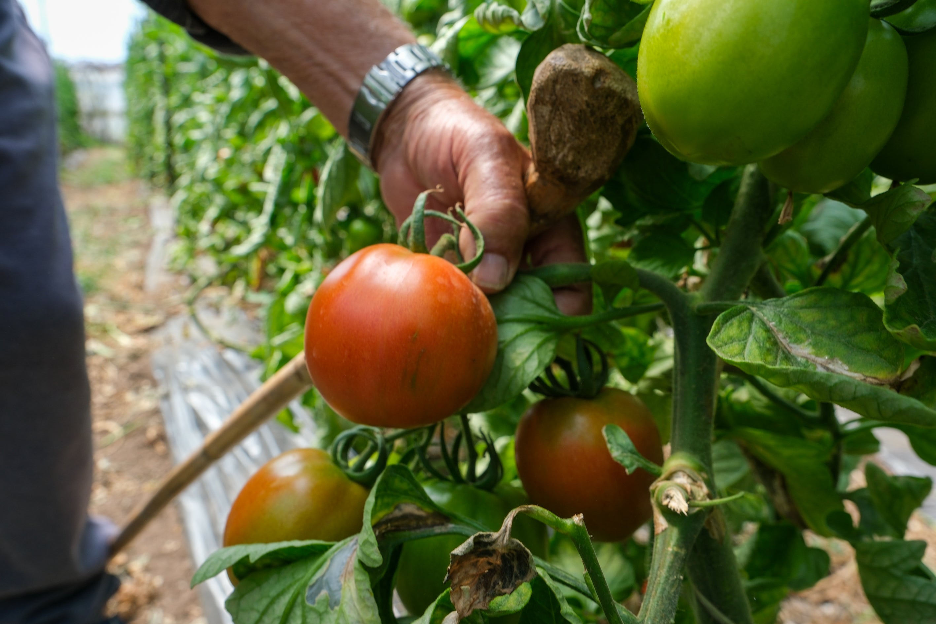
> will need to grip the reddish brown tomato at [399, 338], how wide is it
Approximately 3.0 inches.
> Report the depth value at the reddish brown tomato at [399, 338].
Approximately 12.9 inches.
